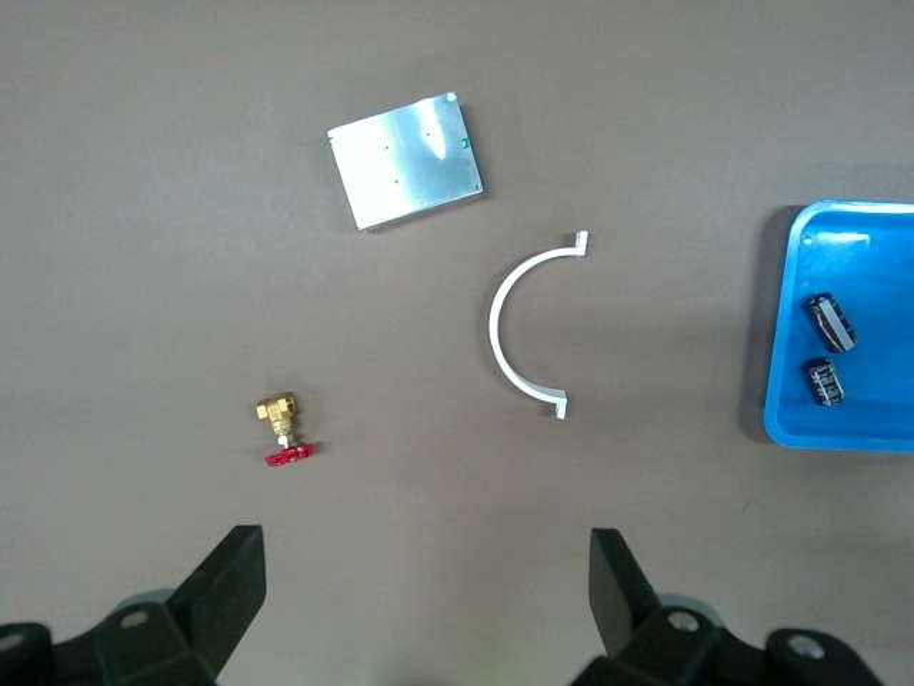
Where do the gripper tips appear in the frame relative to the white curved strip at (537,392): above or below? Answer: Below
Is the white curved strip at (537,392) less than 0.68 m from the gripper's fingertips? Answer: Yes
